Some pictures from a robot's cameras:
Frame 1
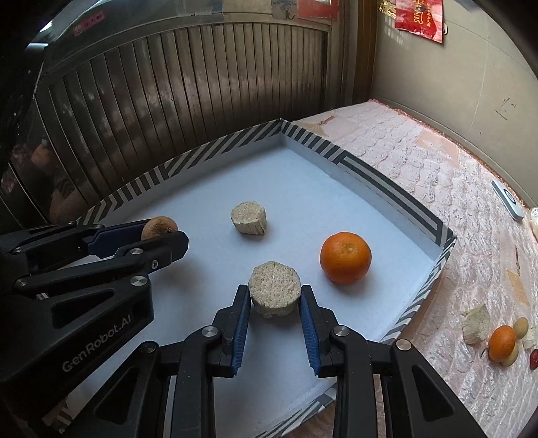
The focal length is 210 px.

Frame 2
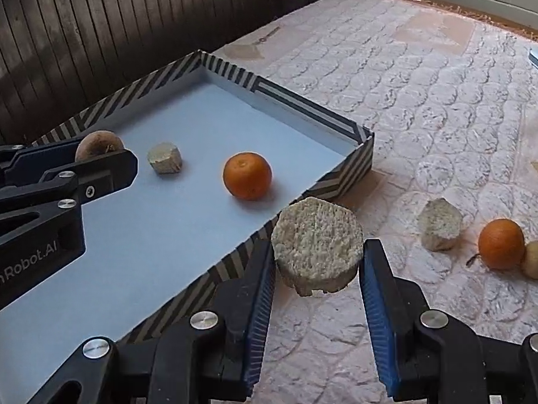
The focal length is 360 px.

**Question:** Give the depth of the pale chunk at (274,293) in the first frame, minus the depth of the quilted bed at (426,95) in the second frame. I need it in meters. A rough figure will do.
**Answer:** -0.24 m

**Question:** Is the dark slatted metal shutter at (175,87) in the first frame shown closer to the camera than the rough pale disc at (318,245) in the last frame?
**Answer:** no

